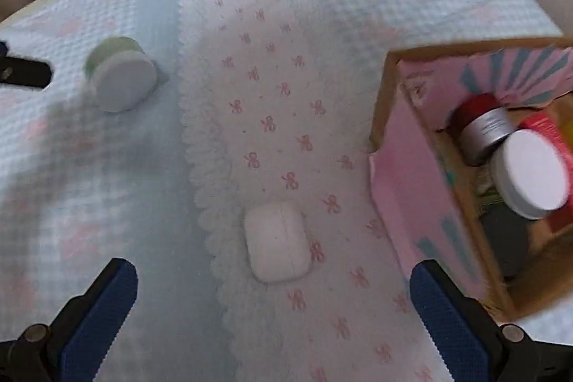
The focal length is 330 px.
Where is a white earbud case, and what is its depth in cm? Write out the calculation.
Location: (276, 242)
Opposite edges: (272, 201), (284, 282)
Size in pixels = sqrt((284 - 272)^2 + (282 - 201)^2) = 82 px
Actual size: about 6.1 cm
Distance from the camera = focal length * actual size / size in pixels = 330 * 6.1 / 82 = 24.5 cm
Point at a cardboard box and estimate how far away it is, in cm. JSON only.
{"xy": [398, 173], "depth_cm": 20.7}
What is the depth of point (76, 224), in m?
0.252
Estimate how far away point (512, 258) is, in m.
0.166
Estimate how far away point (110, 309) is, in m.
0.084
